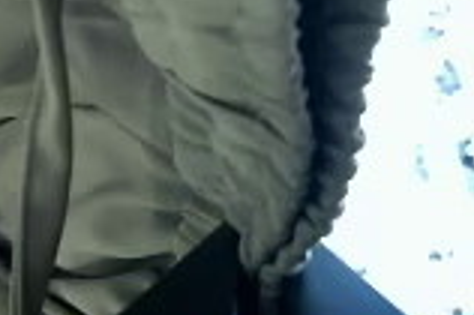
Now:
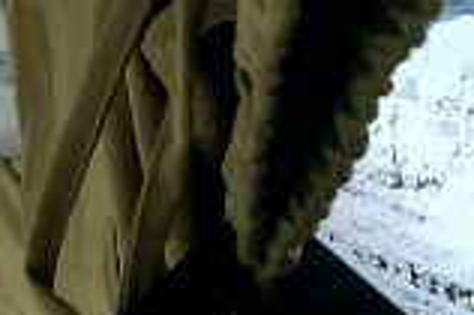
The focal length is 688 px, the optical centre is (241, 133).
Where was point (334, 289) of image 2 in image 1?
on the gripper
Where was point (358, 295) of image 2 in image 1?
on the gripper
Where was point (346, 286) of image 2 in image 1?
on the gripper
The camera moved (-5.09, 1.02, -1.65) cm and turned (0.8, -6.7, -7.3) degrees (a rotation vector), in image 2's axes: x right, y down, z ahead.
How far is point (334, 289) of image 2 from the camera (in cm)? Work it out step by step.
Same point in image 1: it moves with the camera, so can't triangulate
Depth ≈ 11.8 cm
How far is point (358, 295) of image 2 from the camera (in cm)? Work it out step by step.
Same point in image 1: it moves with the camera, so can't triangulate
Depth ≈ 11.5 cm
